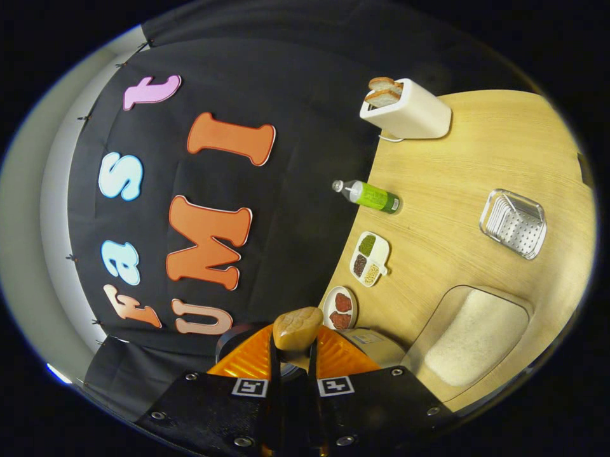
Query: Depth of the wooden spoon near [297, 328] from the viewer?
a: 0.101 m
b: 0.167 m
Result: a
Query: Depth of the point at [234, 356] from the viewer?
a: 0.084 m
b: 0.156 m
Result: a
Query: Depth of the point at [168, 125] from the viewer?
a: 0.127 m
b: 0.251 m
c: 0.499 m
Result: c
Query: Depth of the point at [157, 135] from the viewer?
a: 0.828 m
b: 0.302 m
c: 1.370 m
d: 0.500 m
Result: d
